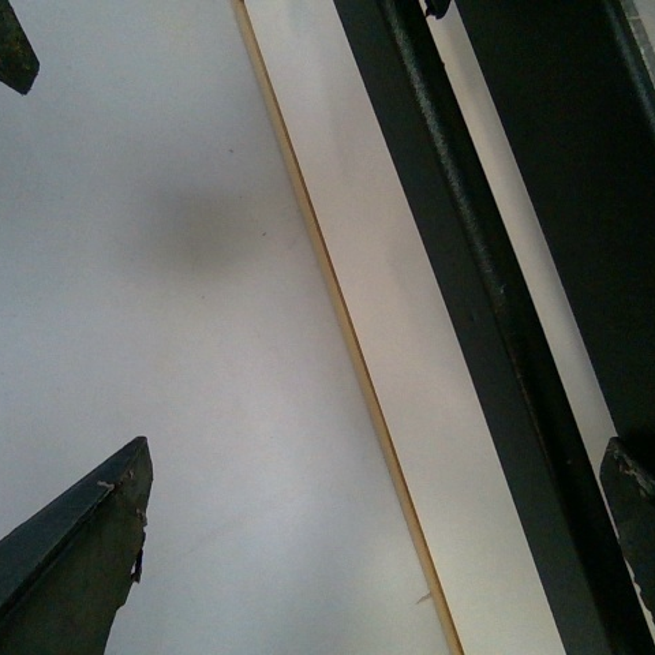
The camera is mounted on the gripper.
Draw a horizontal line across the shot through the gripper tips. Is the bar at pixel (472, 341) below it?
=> No.
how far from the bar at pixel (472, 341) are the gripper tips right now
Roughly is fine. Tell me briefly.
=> The gap between the jaw tips and the bar at pixel (472, 341) is about 3 centimetres.
